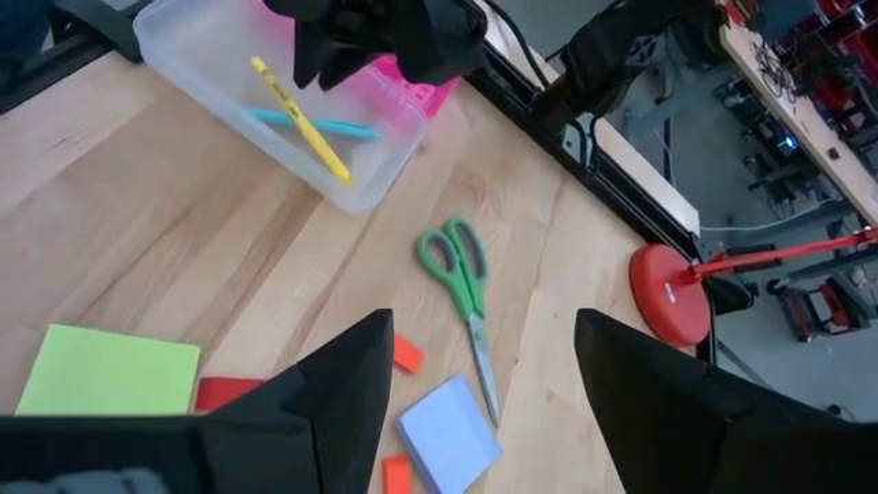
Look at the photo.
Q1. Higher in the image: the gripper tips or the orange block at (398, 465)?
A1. the gripper tips

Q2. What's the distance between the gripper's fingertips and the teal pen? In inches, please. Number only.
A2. 13.4

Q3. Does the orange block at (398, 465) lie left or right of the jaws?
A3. left

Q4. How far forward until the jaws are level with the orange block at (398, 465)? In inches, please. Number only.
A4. 5.9

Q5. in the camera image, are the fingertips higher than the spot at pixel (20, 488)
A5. yes

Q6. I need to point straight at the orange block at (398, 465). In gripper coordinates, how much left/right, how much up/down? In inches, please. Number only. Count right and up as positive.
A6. -1.6, -8.1

